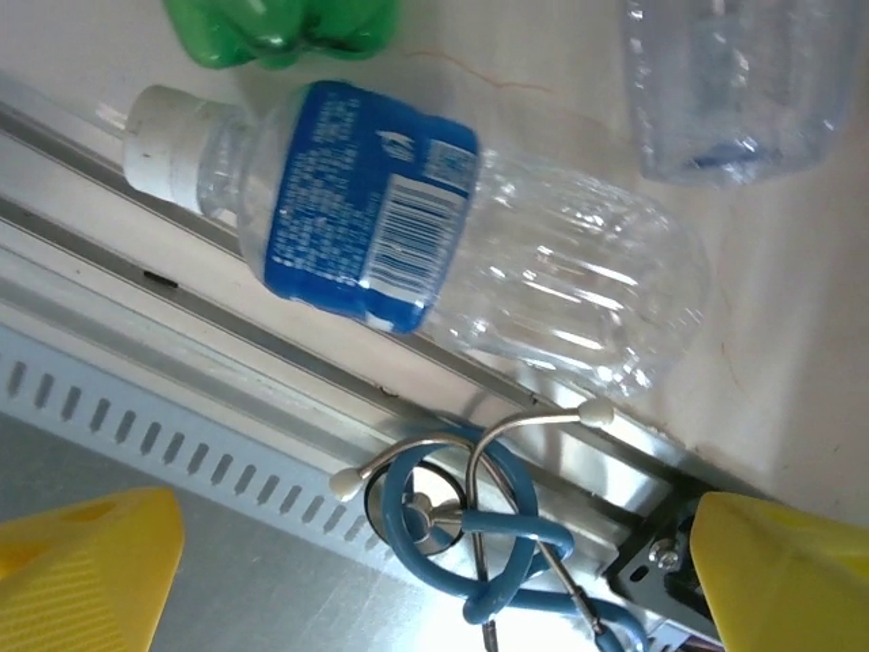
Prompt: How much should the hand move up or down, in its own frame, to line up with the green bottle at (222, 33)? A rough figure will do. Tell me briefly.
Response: Just 8 cm up.

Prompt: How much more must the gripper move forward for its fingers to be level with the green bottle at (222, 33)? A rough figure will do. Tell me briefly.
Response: Looks like 8 cm.

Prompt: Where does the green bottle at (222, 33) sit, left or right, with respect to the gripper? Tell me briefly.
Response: Hmm, left.

